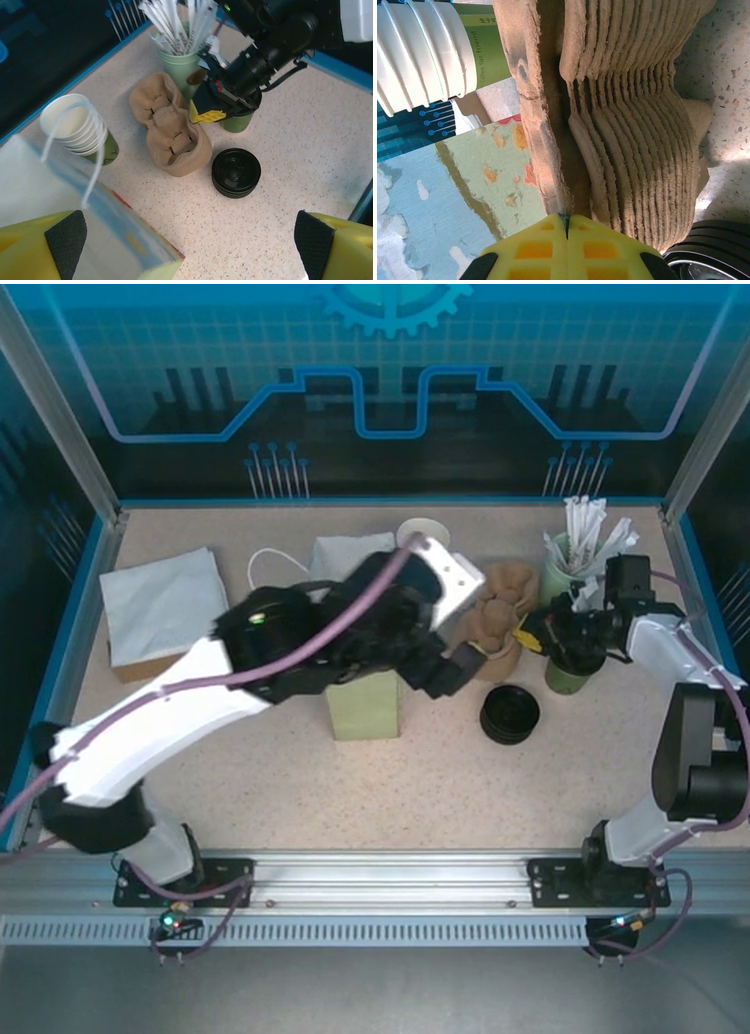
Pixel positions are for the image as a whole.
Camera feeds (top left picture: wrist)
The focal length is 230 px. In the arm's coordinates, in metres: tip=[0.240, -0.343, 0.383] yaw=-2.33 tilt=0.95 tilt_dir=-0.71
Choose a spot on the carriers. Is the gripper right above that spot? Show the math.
Carriers: at (175, 137)
Spot straight below the gripper: (205, 249)
Offset right in the image ~ -0.054 m
Offset up in the image ~ 0.202 m
Image right, in the arm's axes = (cos(yaw), sin(yaw)) = (cos(-2.33), sin(-2.33)) = (-0.688, -0.725)
Image up, in the arm's axes = (-sin(yaw), cos(yaw)) = (0.725, -0.688)
Move = offset right * image right + offset up * image up = -0.054 * (-0.688, -0.725) + 0.202 * (0.725, -0.688) = (0.184, -0.100) m
Goal = tip + move = (0.240, -0.343) + (0.184, -0.100) = (0.424, -0.443) m
Distance to move = sqrt(0.184**2 + (-0.100)**2) = 0.209 m
Lined up (within 0.02 m)? 0.209 >= 0.02, so no
